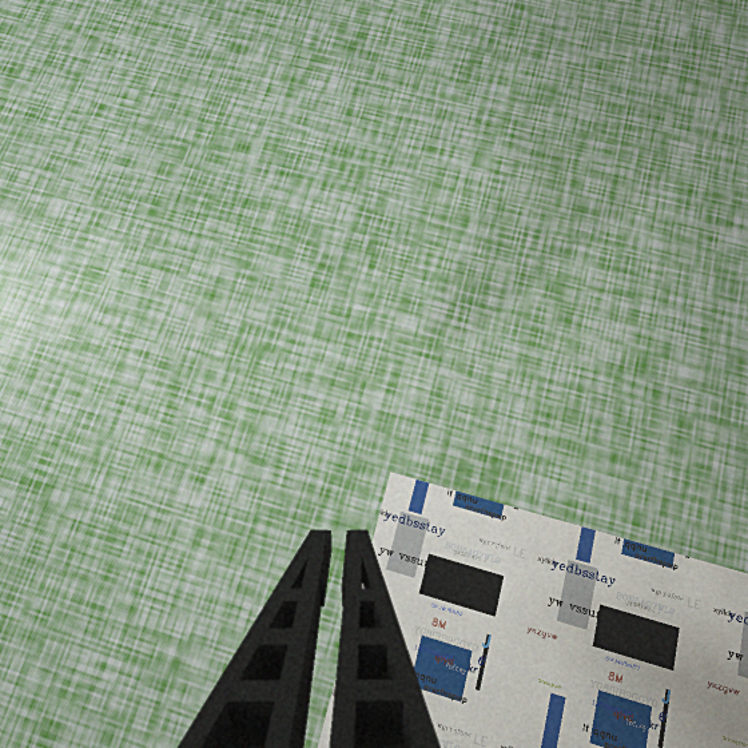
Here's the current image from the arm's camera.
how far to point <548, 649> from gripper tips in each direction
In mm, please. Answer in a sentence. The fingertips will meet point <548, 649> after a gripper-frame move of 68 millimeters right, 60 millimeters down and 18 millimeters forward.
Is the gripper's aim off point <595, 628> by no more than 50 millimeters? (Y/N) N
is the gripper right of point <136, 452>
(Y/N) Y
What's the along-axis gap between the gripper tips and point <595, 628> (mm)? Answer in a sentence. In the pointing direction, the distance still to close between the jaws and point <595, 628> is 21 millimeters.
